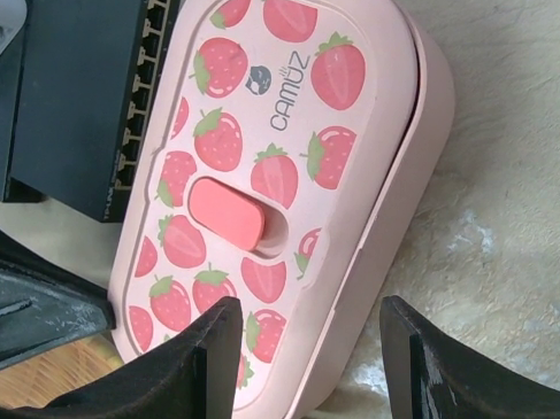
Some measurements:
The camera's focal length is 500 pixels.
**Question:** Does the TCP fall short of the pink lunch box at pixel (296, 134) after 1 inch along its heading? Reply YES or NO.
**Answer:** YES

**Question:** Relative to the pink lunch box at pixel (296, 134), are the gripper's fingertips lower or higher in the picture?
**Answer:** lower

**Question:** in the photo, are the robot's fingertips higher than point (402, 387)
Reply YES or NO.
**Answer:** YES

